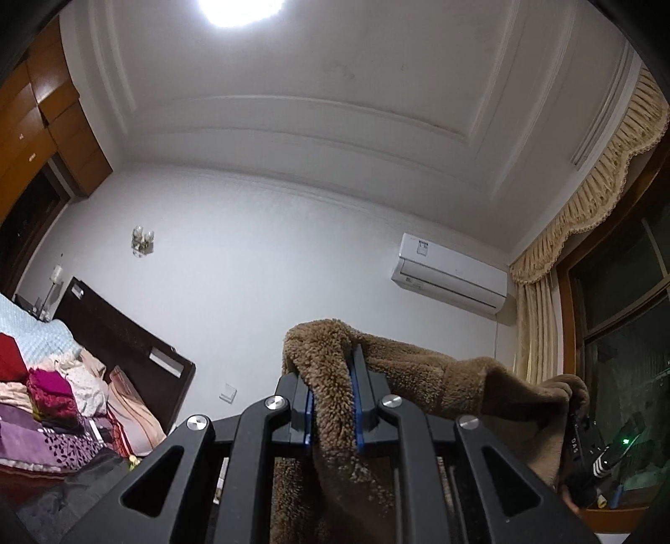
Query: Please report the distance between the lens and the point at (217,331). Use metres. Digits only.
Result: 1.45
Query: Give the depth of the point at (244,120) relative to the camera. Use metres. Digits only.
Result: 1.69
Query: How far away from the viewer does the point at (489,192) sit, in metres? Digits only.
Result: 1.51
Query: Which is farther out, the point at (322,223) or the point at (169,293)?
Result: point at (322,223)
